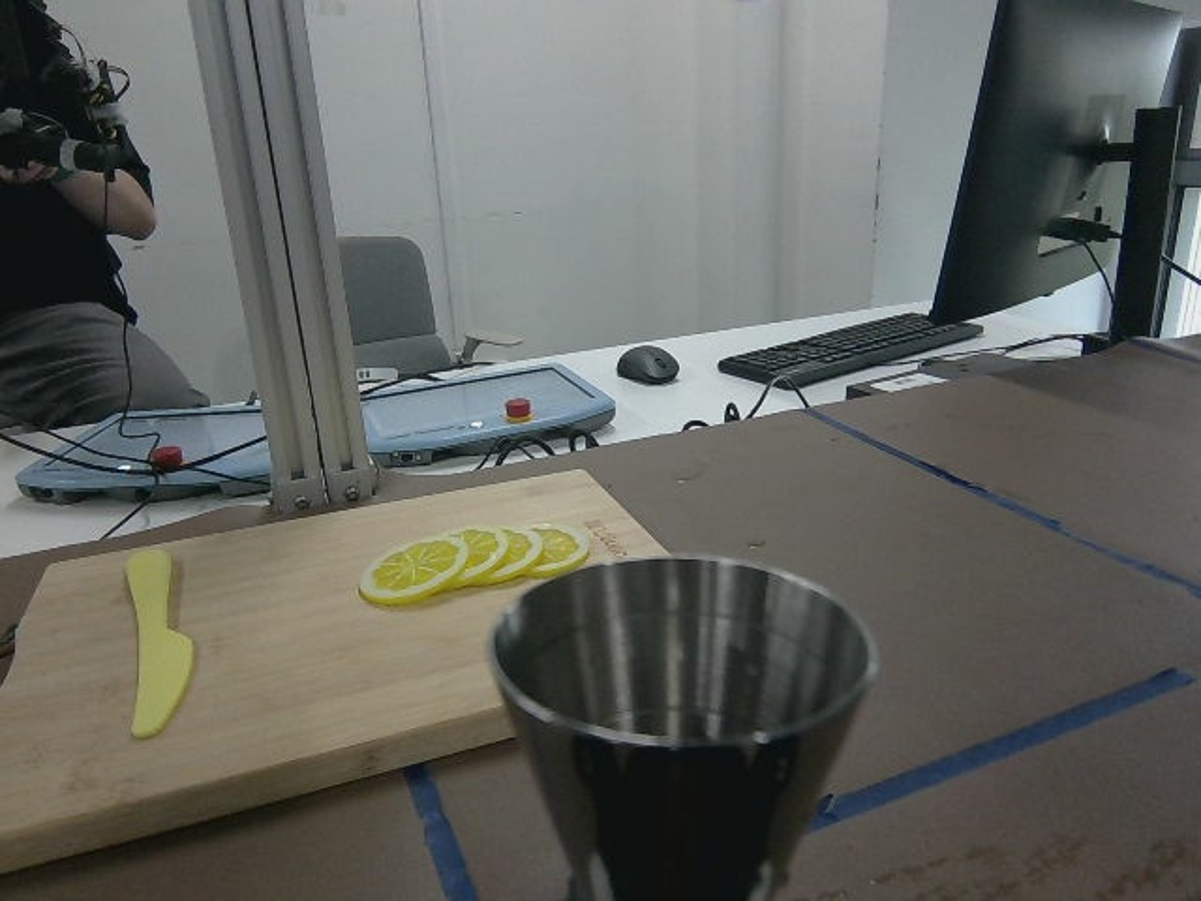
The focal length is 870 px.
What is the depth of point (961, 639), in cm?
41.9
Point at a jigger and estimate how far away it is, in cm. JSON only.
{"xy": [682, 693], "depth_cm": 13.5}
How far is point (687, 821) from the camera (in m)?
0.09
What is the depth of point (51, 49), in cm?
100.8
